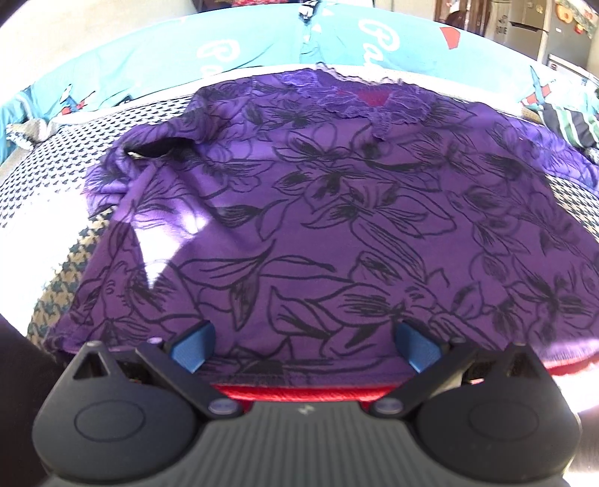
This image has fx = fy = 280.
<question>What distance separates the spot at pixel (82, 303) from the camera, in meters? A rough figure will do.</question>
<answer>0.15 m</answer>
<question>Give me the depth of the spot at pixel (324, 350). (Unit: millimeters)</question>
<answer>145 mm</answer>
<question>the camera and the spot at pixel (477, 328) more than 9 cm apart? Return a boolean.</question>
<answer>True</answer>
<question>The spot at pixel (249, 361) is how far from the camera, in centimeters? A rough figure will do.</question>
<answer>14 cm</answer>
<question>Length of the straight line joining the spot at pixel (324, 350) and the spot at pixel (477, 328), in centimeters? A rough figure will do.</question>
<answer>10 cm</answer>
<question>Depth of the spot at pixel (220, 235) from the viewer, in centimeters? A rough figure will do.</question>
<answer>20 cm</answer>
